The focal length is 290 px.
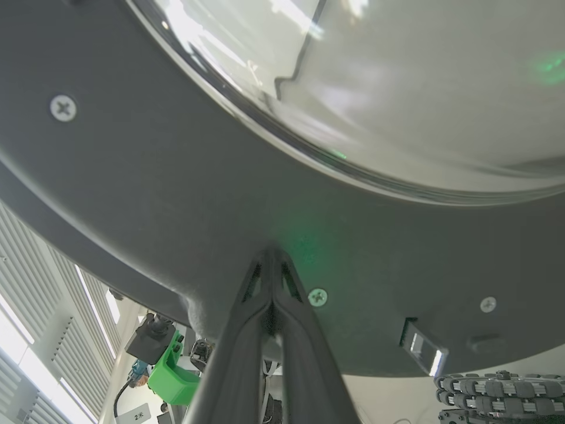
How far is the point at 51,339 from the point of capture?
2108 mm

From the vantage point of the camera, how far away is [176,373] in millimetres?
225

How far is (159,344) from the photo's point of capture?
0.804 ft

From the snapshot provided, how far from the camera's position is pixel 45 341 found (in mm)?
2064
